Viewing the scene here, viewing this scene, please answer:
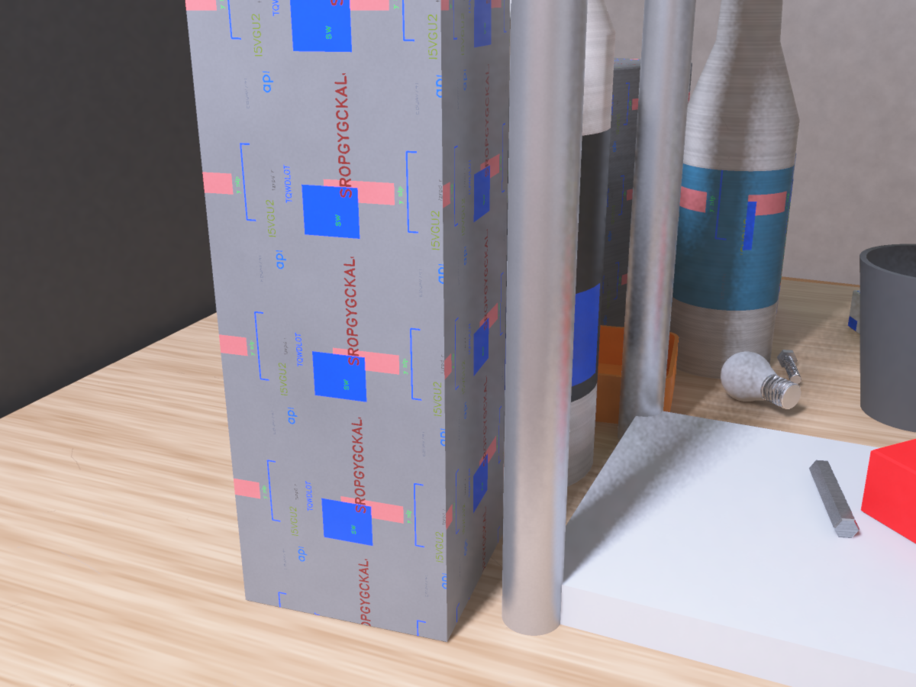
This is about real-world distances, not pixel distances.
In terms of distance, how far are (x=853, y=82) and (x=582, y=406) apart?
301.7 cm

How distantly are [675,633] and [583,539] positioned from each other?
0.050 meters

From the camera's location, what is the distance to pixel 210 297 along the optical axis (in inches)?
25.07

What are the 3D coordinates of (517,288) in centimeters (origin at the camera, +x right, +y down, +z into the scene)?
(1.7, -1.6, 27.1)

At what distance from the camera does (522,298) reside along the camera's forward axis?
0.271m

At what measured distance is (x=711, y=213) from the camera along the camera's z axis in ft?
1.601

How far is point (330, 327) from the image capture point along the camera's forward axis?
27.9 cm

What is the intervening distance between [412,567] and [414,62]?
0.156 metres

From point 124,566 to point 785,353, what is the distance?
36.7 centimetres

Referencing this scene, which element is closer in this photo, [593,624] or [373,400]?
[373,400]

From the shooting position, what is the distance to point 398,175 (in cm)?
25.6

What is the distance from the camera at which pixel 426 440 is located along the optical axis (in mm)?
282

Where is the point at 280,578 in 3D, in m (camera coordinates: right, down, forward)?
(-0.061, 0.081, 0.319)

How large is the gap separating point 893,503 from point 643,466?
0.311ft

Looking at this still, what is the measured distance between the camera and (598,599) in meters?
0.306

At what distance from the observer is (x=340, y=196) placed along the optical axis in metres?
0.264

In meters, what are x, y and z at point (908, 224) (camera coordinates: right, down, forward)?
(1.490, -0.395, 3.077)

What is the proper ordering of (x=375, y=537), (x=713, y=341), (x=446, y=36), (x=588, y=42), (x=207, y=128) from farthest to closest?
(x=713, y=341) > (x=588, y=42) > (x=375, y=537) > (x=207, y=128) > (x=446, y=36)

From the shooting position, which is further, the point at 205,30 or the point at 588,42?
the point at 588,42

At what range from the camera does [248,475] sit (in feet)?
1.011

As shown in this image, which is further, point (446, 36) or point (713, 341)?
point (713, 341)

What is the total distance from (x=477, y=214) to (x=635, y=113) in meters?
0.267

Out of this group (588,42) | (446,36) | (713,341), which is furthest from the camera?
(713,341)
